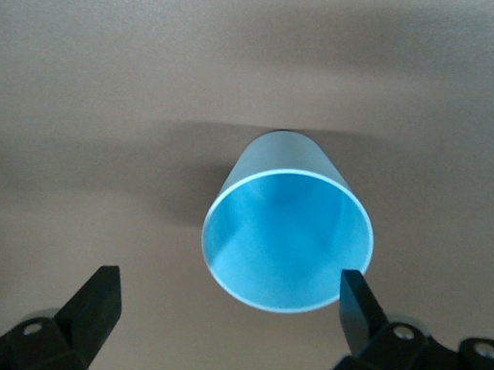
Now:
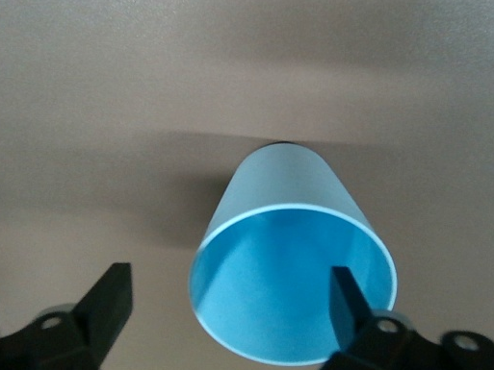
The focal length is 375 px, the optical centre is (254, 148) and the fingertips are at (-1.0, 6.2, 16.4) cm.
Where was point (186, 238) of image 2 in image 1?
[197, 218]
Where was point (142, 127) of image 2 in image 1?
[160, 118]
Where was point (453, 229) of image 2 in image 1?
[435, 209]
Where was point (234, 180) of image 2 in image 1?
[239, 160]
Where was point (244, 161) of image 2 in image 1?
[248, 147]
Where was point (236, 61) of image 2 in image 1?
[241, 60]
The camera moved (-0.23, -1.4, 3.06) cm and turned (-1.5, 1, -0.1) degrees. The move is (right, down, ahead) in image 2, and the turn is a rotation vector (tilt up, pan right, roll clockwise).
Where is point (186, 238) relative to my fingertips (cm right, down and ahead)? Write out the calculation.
Match in image 1: (197, 218)
Lens distortion: small
Corrected for the turn = (197, 218) rotated by (1.5, -1, 0.1) degrees = (190, 208)
Shift in y = 208 − 238 = -30 px
Pixels from centre = 208 − 148 = 60 px
Depth = (focal length × move down − pixels from centre × move ahead) ÷ shift = (375 × (-1.4) − 60 × 3.06) ÷ (-30) = (-525 − 183.6) ÷ (-30) = -708.6 ÷ (-30) = 23.6 cm
Right of the camera = (x − centre x) × depth ÷ focal length = (186 − 254) × 23.6 ÷ 375 = -4.3 cm
Down from the camera = (y − centre y) × depth ÷ focal length = (238 − 148) × 23.6 ÷ 375 = 5.7 cm
From the fingertips = (right, down, depth) − fingertips = (-4.3, 5.7, 23.6) − (-1.0, 6.2, 16.4) = (-3.3, -0.5, 7.2) cm
Would closing now pinch that exact spot? no
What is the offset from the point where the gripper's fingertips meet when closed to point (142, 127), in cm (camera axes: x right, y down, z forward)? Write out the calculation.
Match in image 1: (160, 118)
Lens distortion: small
Corrected for the turn = (160, 118) rotated by (1.5, -1, 0.1) degrees = (153, 108)
Shift in y = 108 − 127 = -19 px
Pixels from centre = 108 − 148 = -40 px
Depth = (focal length × move down − pixels from centre × move ahead) ÷ shift = (375 × (-1.4) − (-40) × 3.06) ÷ (-19) = (-525 − (-122.4)) ÷ (-19) = -402.6 ÷ (-19) = 21.2 cm
Right of the camera = (x − centre x) × depth ÷ focal length = (142 − 254) × 21.2 ÷ 375 = -6.3 cm
Down from the camera = (y − centre y) × depth ÷ focal length = (127 − 148) × 21.2 ÷ 375 = -1.2 cm
From the fingertips = (right, down, depth) − fingertips = (-6.3, -1.2, 21.2) − (-1.0, 6.2, 16.4) = (-5.3, -7.4, 4.8) cm
Would closing now pinch that exact spot? no
